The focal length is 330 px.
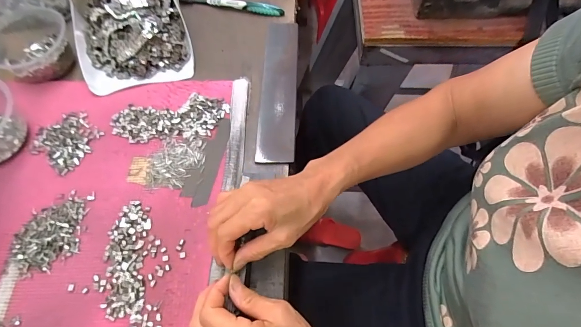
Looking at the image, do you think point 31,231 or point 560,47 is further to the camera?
point 31,231

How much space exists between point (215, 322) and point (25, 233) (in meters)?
0.254

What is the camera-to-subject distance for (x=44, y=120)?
17.19 inches

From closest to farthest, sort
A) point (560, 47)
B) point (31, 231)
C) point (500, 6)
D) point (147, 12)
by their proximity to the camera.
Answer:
point (560, 47), point (31, 231), point (147, 12), point (500, 6)

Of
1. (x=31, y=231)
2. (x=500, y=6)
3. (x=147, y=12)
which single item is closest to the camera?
(x=31, y=231)

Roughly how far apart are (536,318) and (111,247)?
38.9 cm

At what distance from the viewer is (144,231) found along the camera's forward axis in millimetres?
364

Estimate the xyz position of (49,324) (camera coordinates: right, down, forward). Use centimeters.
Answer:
(-24.2, 16.1, 32.7)

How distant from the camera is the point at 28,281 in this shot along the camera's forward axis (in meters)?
0.345

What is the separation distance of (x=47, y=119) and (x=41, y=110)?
0.017m

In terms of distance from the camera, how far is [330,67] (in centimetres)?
100.5

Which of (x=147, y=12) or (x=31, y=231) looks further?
(x=147, y=12)

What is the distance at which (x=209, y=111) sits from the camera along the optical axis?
43.2 centimetres

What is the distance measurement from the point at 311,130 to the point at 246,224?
1.199ft

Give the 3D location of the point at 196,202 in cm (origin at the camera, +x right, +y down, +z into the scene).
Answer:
(-11.0, 4.6, 38.2)

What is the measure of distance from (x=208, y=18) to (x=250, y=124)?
0.226m

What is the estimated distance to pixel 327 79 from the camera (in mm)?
1050

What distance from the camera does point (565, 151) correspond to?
246 millimetres

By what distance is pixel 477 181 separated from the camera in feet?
1.087

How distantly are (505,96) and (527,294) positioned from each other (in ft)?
0.602

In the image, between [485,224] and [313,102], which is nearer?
[485,224]

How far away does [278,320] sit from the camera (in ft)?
0.933

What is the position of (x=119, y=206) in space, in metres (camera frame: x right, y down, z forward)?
(-0.201, 0.050, 0.383)
